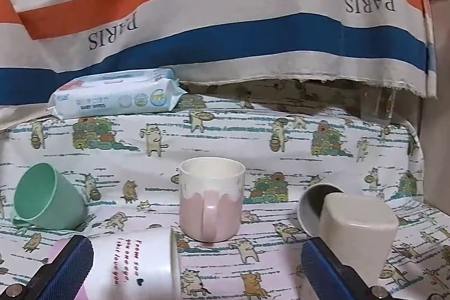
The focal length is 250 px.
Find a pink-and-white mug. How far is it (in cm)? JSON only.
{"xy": [211, 183], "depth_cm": 27.5}
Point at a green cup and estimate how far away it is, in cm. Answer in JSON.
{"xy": [45, 190], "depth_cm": 33.5}
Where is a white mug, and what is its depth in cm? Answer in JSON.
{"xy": [135, 274], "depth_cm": 16.1}
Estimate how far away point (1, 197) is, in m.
0.351
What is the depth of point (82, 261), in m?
0.097
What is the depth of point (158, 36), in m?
0.397
